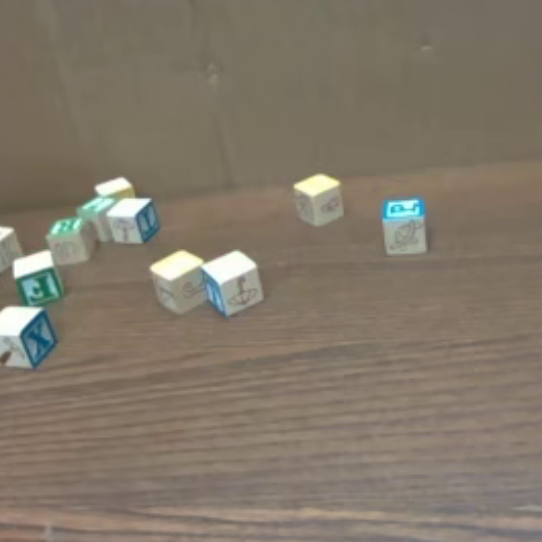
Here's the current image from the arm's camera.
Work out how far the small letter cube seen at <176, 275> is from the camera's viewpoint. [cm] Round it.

roughly 46 cm

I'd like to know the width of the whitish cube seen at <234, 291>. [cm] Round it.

roughly 3 cm

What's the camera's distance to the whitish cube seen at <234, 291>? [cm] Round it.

roughly 45 cm

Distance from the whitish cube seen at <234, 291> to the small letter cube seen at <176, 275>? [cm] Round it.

roughly 4 cm

